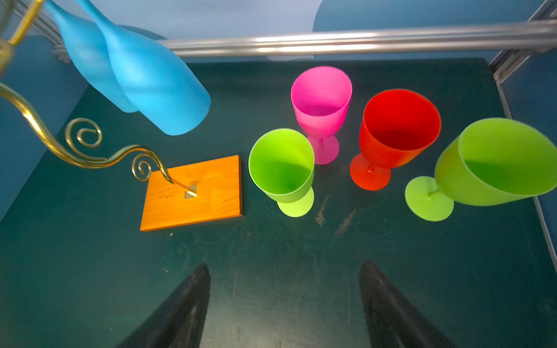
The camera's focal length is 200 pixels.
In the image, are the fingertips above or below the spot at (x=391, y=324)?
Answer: above
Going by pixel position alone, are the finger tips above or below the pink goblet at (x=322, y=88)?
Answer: below
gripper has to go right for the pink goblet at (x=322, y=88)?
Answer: yes
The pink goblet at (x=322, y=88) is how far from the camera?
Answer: 31.4 centimeters
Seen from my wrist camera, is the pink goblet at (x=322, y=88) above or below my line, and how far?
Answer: up by 4.1 centimeters
